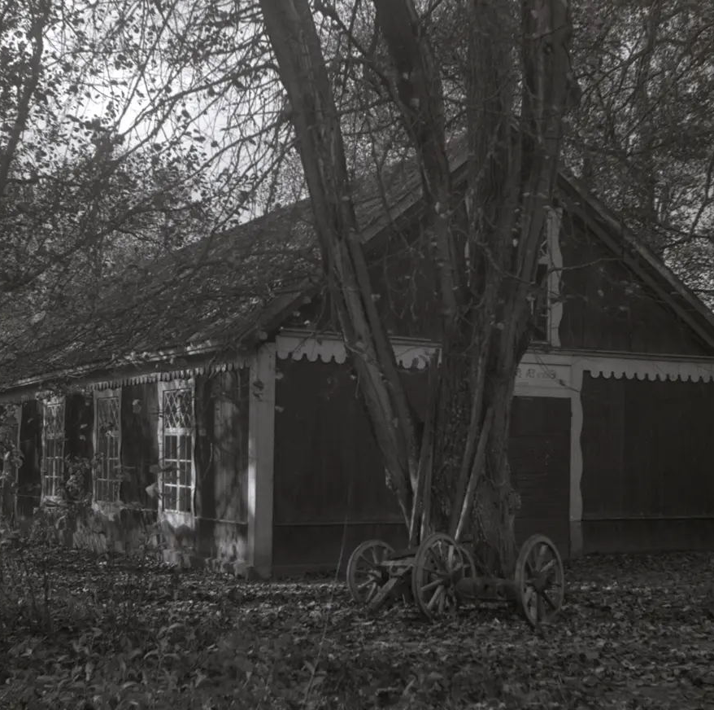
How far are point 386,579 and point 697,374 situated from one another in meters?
10.0

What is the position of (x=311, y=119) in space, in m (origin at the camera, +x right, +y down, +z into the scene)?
(-0.42, -2.20, 10.00)

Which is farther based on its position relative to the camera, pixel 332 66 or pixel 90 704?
pixel 332 66

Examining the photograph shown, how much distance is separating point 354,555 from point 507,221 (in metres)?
3.67

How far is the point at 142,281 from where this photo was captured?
10784mm

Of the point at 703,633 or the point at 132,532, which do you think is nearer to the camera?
the point at 703,633

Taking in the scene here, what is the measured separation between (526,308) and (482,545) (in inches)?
93.9

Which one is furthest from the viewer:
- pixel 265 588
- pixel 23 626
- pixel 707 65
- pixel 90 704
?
pixel 707 65

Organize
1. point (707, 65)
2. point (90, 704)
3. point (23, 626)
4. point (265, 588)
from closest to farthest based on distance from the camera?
point (90, 704) < point (23, 626) < point (265, 588) < point (707, 65)

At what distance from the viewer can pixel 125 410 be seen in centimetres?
1769

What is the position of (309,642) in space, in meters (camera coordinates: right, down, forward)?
(-0.39, 2.35, 8.68)

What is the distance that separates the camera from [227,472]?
14.7 m

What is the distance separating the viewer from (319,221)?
1015 centimetres

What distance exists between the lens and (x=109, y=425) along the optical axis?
1701 centimetres

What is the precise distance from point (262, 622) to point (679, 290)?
10204mm

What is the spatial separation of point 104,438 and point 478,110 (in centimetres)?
1072

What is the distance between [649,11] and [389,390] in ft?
16.2

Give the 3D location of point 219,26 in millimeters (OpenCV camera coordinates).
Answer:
(-1283, -3072, 10016)

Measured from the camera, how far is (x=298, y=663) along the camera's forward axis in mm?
7829

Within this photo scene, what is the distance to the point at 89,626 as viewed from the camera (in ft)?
30.2

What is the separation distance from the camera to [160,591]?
12154 millimetres

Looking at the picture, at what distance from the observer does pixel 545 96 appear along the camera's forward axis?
10.3 metres
